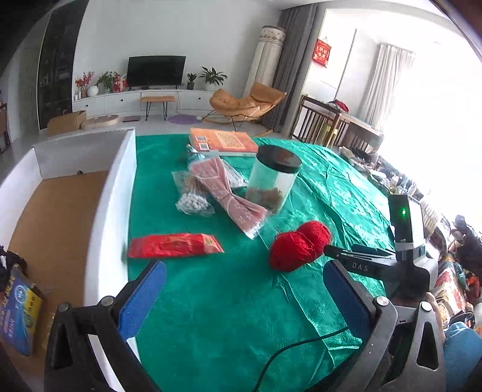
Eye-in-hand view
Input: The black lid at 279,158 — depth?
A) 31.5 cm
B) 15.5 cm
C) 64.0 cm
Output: A
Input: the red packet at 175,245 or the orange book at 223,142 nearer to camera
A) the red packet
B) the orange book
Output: A
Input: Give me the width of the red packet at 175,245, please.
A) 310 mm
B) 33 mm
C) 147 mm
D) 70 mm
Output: B
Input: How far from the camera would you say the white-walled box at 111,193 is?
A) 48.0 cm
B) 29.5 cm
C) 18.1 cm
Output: C
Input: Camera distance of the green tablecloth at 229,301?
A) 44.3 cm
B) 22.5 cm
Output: B
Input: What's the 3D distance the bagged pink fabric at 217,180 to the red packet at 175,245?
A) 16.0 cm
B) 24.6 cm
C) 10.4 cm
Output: A
